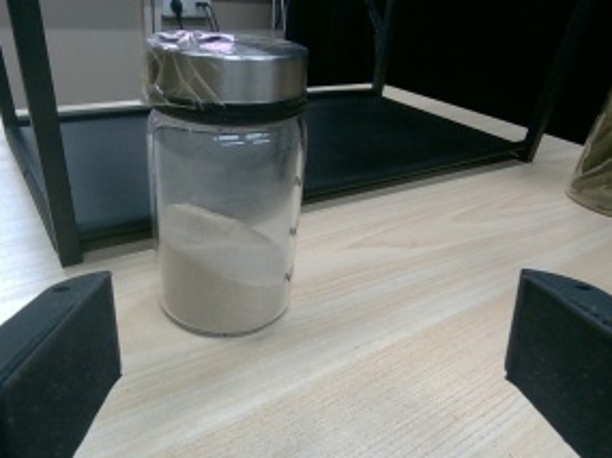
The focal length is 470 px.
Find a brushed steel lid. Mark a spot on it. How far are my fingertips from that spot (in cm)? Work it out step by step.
Where the fingertips would meet: at (314, 289), depth ≈ 11.4 cm
Brushed steel lid: at (209, 69), depth ≈ 13.6 cm
Forward = object depth - fingertip depth = 13.6 - 11.4 = 2.2 cm
Right of the fingertips ≈ -2.9 cm
Down from the fingertips ≈ -6.2 cm
Distance = √(forward² + right² + down²) = √(2.2² + (-2.9)² + (-6.2)²) = 7.2 cm
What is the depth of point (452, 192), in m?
0.340
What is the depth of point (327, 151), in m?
0.371
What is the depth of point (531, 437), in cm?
15.9
